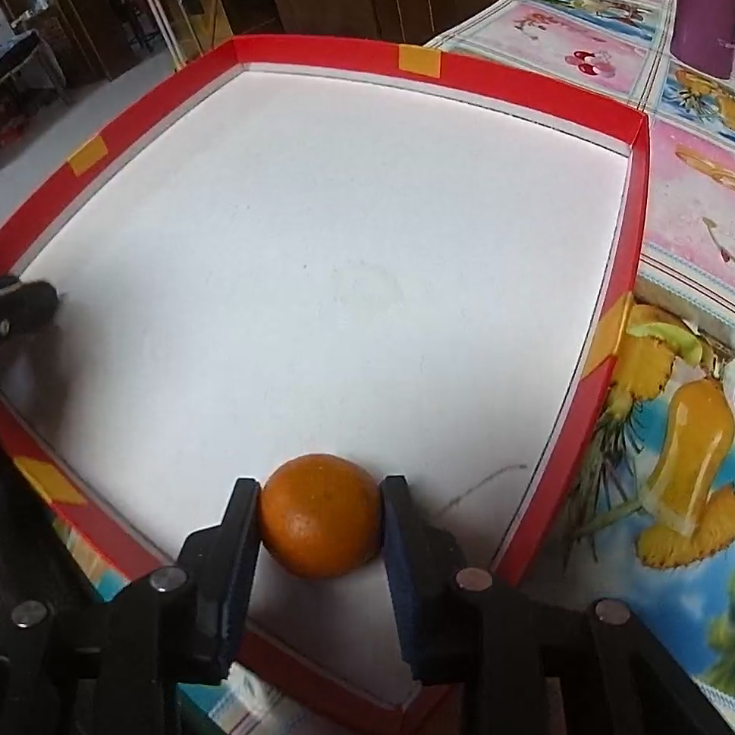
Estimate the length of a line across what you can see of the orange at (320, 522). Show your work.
Real size ≈ 3.0 cm
Edge pixels: (320, 454), (320, 577)
Apparent size = 577 - 454 = 123 px
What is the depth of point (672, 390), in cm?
12.4
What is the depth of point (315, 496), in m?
0.10
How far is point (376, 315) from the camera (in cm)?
15.3
